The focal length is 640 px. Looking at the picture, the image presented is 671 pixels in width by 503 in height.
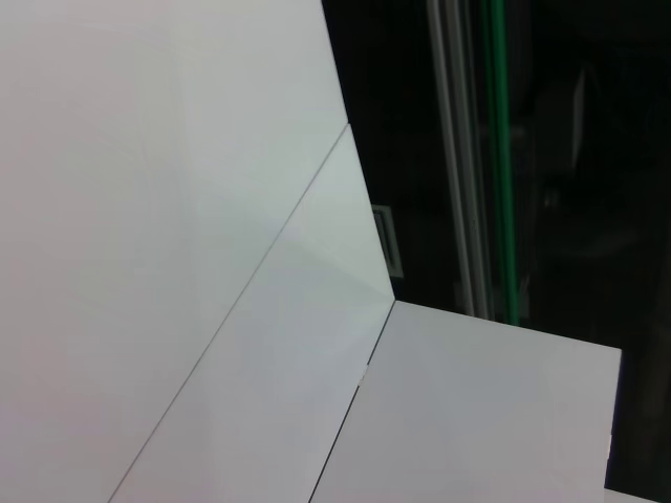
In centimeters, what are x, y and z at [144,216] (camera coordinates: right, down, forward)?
(-15.6, -3.3, 54.2)

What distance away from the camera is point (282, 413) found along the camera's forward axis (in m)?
0.796

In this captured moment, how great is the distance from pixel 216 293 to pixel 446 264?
2.040 m

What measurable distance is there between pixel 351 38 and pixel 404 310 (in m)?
1.326

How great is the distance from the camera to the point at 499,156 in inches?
86.24

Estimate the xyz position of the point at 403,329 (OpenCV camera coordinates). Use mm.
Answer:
(126, 126, 1078)

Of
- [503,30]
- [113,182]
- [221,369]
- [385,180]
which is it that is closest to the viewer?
[113,182]

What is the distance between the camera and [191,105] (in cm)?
58.1

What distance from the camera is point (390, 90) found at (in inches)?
86.57

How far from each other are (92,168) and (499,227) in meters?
2.075

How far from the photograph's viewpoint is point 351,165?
0.910 meters

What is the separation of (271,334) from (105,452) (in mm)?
260

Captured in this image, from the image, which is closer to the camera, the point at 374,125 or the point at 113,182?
the point at 113,182

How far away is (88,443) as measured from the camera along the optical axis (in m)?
0.515

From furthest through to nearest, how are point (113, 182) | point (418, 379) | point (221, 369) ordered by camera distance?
1. point (418, 379)
2. point (221, 369)
3. point (113, 182)

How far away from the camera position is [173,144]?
0.566 meters

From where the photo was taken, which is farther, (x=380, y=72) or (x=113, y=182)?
(x=380, y=72)

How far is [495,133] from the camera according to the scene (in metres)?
2.143

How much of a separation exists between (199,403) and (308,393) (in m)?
0.242

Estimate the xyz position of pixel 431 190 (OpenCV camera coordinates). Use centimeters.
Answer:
(38.5, -24.3, 239.1)

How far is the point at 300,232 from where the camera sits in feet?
2.603

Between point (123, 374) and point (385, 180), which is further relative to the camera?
point (385, 180)

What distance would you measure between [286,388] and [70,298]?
1.224 feet
